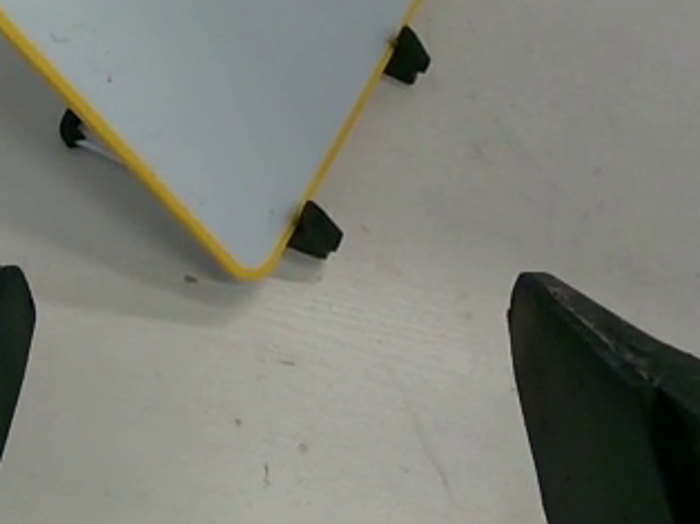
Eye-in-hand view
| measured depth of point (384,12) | 534 millimeters |
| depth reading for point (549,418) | 130 millimeters |
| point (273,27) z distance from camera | 461 millimeters |
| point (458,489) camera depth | 465 millimeters |
